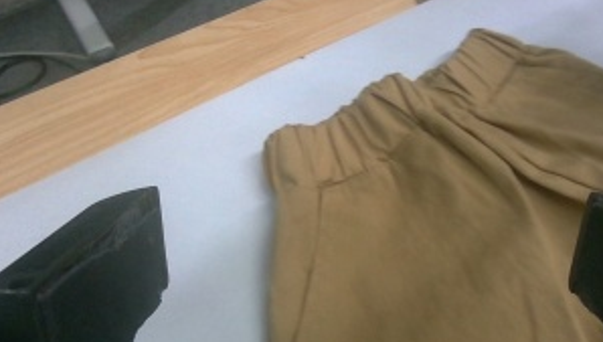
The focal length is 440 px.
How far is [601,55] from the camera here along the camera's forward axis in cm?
28.6

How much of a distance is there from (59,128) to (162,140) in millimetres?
86

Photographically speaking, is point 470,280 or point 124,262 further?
point 470,280

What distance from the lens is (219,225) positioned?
0.724 ft

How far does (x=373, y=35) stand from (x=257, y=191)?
0.15 metres

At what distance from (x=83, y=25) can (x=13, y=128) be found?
120.4cm

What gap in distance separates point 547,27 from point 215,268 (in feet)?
0.92

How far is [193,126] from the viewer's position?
0.860ft

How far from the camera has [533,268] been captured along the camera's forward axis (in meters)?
0.19

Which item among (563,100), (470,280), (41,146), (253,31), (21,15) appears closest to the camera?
(470,280)

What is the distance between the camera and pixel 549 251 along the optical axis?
190mm

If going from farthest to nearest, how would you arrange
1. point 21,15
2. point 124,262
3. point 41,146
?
point 21,15
point 41,146
point 124,262

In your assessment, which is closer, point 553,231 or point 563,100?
point 553,231

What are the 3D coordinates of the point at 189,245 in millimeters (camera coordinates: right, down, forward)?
(-54, 37, 215)

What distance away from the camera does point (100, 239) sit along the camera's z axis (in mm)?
70

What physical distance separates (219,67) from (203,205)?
132mm

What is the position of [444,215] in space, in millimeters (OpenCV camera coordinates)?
(67, 21, 203)

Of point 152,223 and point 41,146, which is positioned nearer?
point 152,223

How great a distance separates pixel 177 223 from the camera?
0.730ft

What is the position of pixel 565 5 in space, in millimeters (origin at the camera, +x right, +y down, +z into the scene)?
(197, -124, 321)

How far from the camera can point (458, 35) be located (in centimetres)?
30.3

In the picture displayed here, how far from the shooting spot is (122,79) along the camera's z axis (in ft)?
1.04
